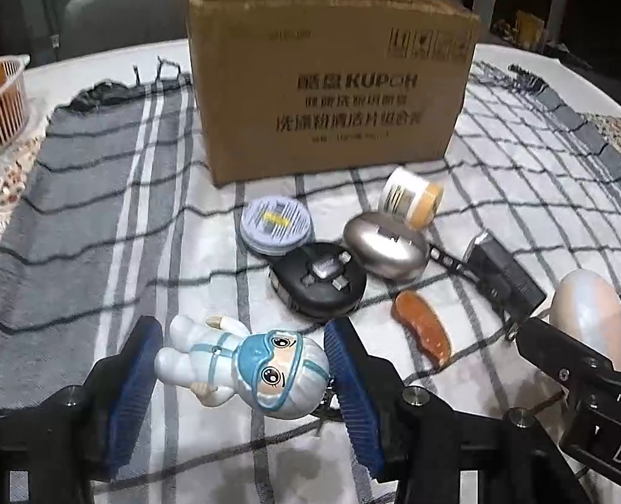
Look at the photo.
Input: How far is point column 548, row 166 from me, looking through this camera (m)?
Output: 0.389 m
Input: How far is point column 260, row 99 from me, looking through this camera (m)?
Output: 0.250 m
Input: How far is point column 375, row 139 from me, looking through this camera (m)?
Output: 0.311 m
Input: How far is point column 506, row 229 from me, looking through this camera (m)?
Output: 0.305 m
